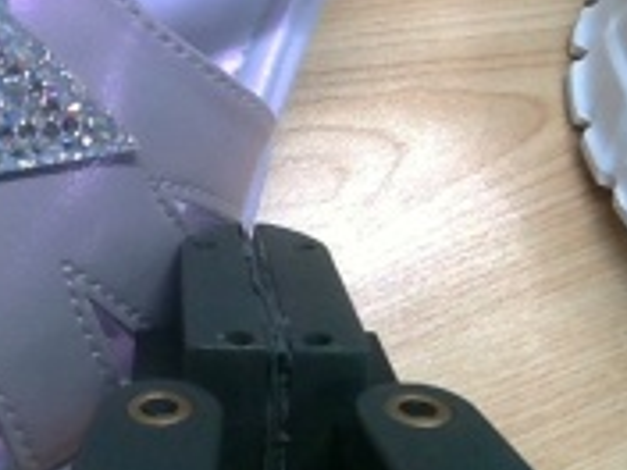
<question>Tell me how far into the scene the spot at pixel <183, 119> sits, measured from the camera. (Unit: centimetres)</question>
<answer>The spot at pixel <183, 119> is at a depth of 10.0 centimetres.</answer>
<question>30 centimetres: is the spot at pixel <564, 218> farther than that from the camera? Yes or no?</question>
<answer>no</answer>
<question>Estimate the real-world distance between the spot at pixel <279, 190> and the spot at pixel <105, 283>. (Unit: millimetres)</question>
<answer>From the spot at pixel <279, 190> to the spot at pixel <105, 283> it is 58 millimetres.</answer>
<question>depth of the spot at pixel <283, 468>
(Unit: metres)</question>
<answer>Measured from the camera, the spot at pixel <283, 468> is 0.081 metres away.</answer>
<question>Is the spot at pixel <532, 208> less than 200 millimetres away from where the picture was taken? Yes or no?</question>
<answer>yes</answer>
